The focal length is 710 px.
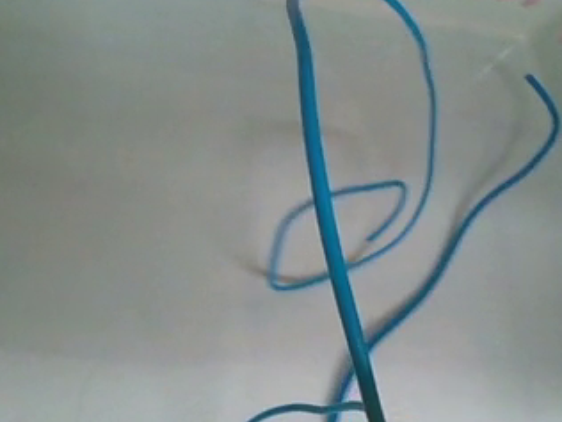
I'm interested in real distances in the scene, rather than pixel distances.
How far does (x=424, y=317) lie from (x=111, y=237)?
4.12 inches

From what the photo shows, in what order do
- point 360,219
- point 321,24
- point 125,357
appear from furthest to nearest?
1. point 321,24
2. point 360,219
3. point 125,357

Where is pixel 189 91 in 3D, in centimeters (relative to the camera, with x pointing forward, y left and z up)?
(24.1, 3.0, 4.0)

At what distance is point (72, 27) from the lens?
23.6cm

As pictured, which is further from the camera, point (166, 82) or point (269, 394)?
point (166, 82)

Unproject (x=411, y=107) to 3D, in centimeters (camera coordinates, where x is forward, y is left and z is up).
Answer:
(27.3, -5.1, 4.1)

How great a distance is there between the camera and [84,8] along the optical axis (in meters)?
0.24

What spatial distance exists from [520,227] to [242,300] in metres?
0.12

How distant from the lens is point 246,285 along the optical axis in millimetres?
220

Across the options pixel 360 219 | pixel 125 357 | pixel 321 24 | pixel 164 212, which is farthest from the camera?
pixel 321 24

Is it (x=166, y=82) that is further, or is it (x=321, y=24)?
(x=321, y=24)

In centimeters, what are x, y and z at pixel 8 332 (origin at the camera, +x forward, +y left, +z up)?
(19.3, 7.0, -3.1)

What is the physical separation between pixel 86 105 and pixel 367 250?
0.332 ft

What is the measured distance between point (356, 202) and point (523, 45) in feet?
0.41

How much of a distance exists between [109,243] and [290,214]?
5.8 centimetres

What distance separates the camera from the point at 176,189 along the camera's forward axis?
226 mm

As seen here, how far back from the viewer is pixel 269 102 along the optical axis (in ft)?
0.82

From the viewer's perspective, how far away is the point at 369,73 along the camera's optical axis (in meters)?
0.27

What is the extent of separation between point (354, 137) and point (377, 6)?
60 millimetres

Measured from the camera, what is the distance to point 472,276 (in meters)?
0.25

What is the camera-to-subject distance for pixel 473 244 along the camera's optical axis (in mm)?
256

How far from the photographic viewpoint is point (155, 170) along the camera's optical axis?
0.741 ft

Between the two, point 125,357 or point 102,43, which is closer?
point 125,357
